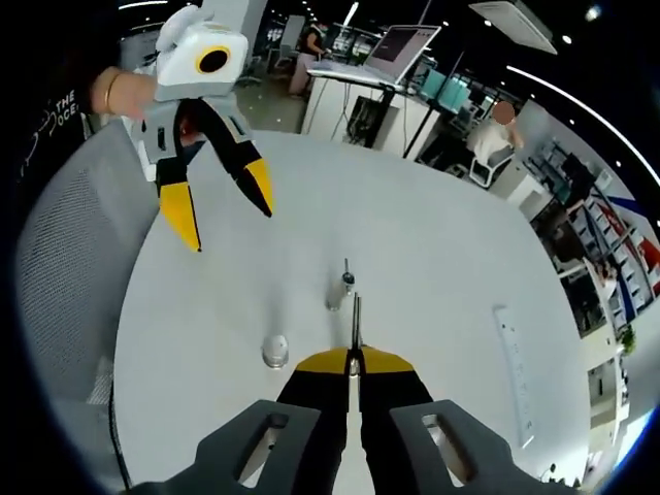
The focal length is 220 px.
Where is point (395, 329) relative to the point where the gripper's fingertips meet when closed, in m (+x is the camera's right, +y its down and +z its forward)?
(0.060, 0.033, 0.127)

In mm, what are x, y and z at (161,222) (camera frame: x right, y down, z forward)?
(-261, -43, 231)

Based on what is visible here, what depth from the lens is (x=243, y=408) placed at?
5.98 inches

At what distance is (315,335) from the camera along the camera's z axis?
0.221 metres

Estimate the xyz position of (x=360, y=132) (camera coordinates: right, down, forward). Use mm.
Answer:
(199, -1417, 2315)

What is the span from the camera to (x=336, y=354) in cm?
10.4

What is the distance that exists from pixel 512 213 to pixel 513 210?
48 mm

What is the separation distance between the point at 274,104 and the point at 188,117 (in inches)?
123.15

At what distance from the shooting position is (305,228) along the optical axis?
30.3 centimetres

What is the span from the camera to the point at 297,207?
32.3 cm

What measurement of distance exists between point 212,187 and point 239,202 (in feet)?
0.212

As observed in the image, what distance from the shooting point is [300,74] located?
97.87 inches

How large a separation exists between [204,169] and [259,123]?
7.288 feet

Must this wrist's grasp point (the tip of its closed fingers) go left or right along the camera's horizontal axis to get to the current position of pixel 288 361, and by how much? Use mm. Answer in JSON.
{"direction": "left", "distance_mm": 60}

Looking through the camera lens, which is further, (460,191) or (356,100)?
(356,100)

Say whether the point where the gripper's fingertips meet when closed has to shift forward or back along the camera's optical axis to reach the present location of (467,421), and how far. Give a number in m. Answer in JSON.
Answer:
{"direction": "back", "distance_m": 0.083}

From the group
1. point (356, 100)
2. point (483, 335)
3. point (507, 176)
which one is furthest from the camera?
point (507, 176)

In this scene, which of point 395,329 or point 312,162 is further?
point 312,162

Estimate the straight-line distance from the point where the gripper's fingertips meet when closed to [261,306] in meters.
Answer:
0.133

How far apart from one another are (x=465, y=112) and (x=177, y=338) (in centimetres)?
482.1

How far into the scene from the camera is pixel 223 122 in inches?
5.54

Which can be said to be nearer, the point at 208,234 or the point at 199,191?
the point at 208,234

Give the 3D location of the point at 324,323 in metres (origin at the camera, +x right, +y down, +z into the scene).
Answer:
(-0.021, 0.078, 0.232)

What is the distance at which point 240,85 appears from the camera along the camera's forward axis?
2.844 meters

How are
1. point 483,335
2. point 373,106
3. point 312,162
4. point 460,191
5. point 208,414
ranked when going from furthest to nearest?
1. point 373,106
2. point 460,191
3. point 312,162
4. point 483,335
5. point 208,414

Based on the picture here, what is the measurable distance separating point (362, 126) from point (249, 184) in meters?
2.592

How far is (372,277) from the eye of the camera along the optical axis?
28.8 cm
